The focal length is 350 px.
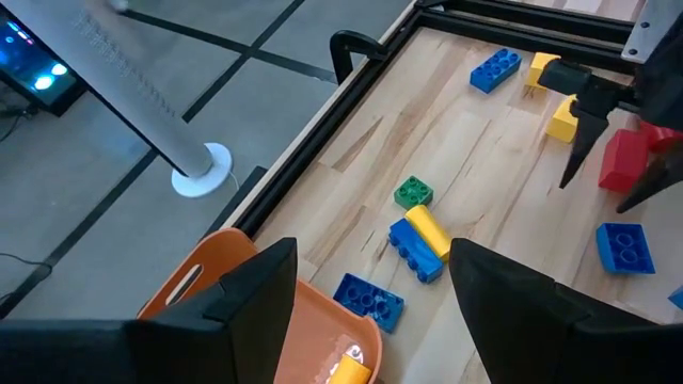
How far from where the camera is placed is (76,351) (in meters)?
0.035

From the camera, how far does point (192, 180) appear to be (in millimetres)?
1582

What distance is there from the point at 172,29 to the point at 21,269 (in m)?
1.685

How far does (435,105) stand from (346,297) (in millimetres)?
286

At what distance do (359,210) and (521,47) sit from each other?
0.339 metres

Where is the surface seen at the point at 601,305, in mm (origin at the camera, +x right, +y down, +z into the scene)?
(49, 21, 65)

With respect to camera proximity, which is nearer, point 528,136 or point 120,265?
point 528,136

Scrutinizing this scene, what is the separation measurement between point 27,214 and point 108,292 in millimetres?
759

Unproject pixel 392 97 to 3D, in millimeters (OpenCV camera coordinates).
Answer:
(68, -139, 493)

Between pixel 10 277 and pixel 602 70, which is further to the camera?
pixel 10 277

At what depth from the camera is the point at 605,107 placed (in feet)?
0.895

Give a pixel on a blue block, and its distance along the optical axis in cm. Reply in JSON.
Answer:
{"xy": [367, 301], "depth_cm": 34.2}

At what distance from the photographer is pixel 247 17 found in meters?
2.223

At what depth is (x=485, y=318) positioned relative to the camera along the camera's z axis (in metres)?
0.086

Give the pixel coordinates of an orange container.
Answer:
(213,278)

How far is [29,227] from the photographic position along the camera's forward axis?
5.519 feet

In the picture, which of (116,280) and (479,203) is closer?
(479,203)

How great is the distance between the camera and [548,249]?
13.84 inches

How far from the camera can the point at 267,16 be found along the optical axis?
2178 millimetres
